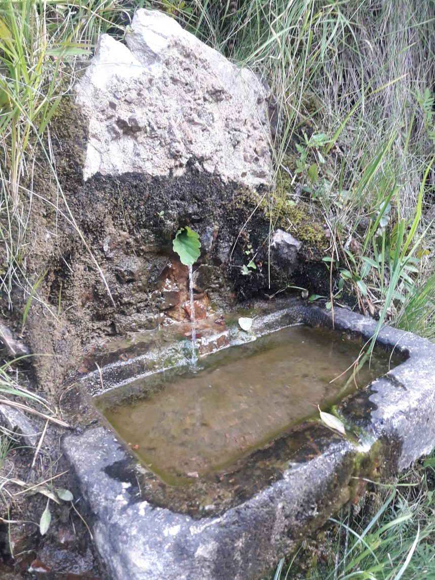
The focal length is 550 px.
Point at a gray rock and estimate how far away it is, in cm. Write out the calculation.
Position in the image: (172, 106)
Edges: (85, 74), (268, 141)
Span in the image = sqrt((268 - 85)**2 + (141 - 74)**2) = 195 px
Actual span ~ 44.0 cm
Depth = focal length * actual span / span in the image = 550 * 44.0 / 195 = 124.1 cm
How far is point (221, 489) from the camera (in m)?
0.87
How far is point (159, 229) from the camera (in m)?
1.29
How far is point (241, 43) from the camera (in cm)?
150.3
